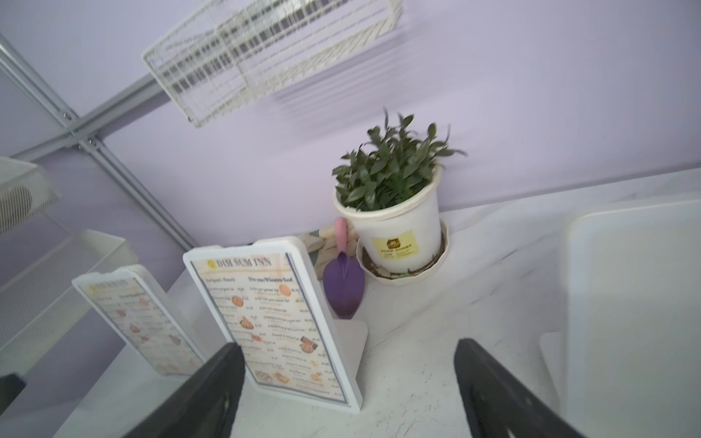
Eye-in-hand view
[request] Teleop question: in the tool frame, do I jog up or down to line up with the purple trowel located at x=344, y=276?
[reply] down
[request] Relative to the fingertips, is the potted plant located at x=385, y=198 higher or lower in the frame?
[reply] Higher.
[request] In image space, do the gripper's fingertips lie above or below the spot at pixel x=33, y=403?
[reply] Above.
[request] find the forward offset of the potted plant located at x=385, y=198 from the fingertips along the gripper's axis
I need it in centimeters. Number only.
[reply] 22.8
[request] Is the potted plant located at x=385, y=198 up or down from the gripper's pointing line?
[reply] down
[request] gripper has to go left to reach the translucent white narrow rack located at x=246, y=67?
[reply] Yes.
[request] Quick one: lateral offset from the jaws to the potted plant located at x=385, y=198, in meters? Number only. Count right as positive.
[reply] 0.048
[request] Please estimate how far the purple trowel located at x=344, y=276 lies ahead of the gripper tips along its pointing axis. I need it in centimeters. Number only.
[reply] 26.5
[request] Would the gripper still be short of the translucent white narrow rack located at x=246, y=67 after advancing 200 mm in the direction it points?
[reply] Yes.
